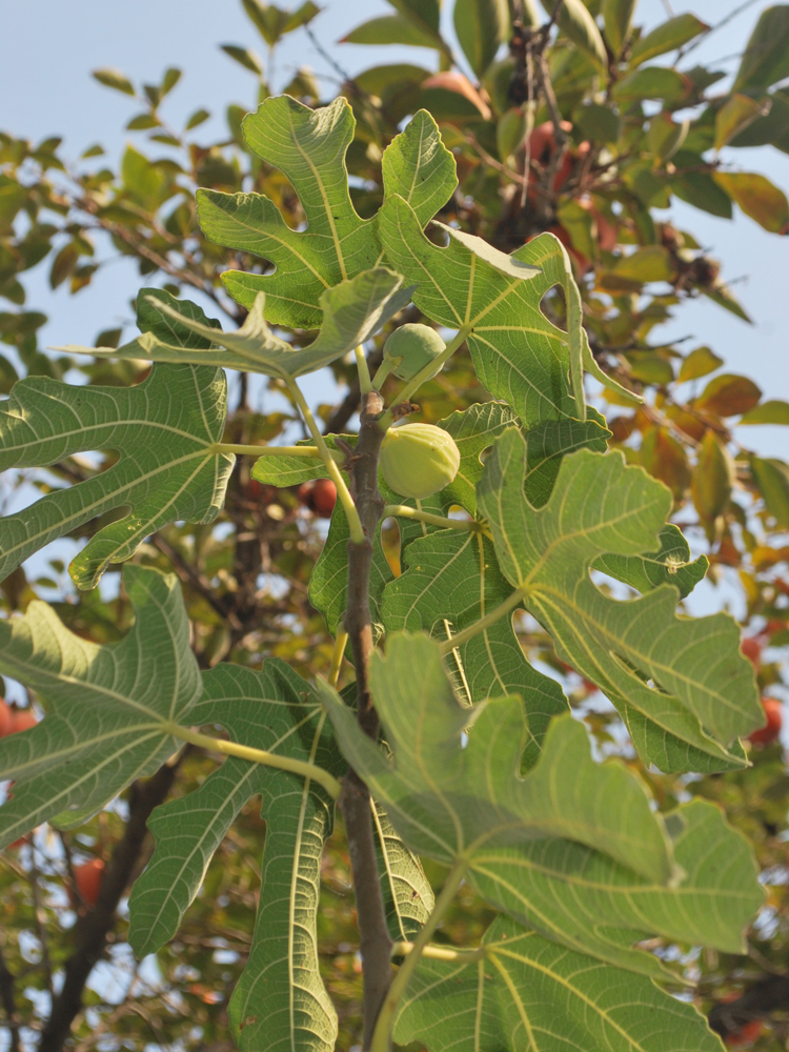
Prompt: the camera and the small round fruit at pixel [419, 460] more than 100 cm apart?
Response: no

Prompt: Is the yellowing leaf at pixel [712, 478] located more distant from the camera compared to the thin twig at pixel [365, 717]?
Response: yes

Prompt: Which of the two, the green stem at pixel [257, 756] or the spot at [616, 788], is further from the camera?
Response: green stem at pixel [257, 756]

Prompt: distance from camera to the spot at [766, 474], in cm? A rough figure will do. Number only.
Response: 129

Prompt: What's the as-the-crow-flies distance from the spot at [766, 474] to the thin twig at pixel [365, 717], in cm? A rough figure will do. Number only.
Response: 76

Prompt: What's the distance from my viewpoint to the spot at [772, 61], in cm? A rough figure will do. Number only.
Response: 127

